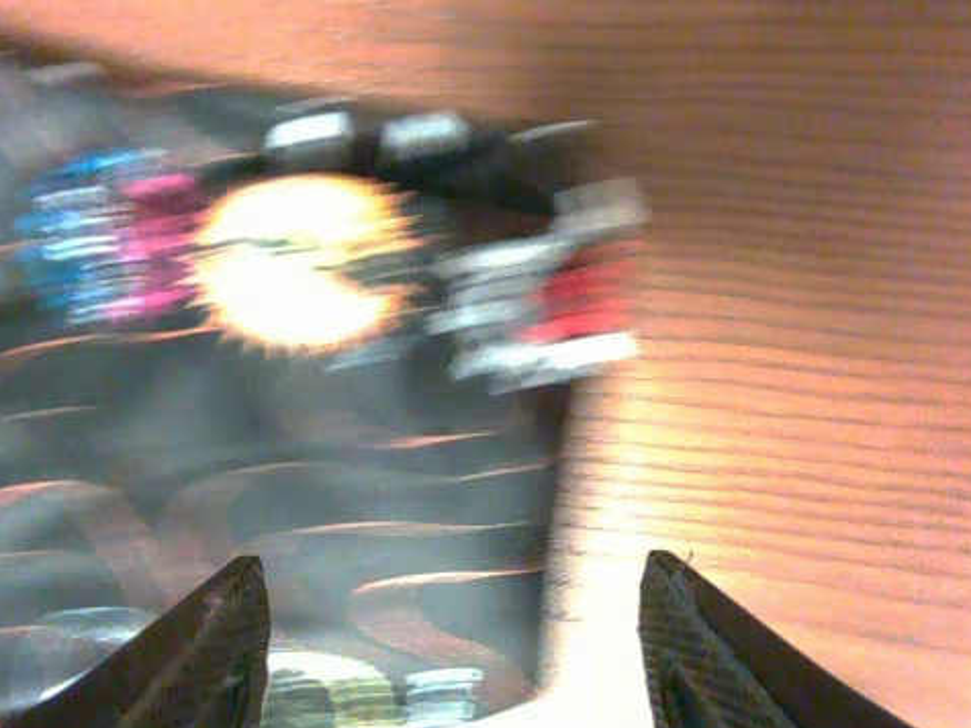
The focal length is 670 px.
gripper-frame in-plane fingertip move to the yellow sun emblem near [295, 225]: Left by 4 cm, up by 4 cm.
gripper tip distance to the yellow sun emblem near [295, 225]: 10 cm.
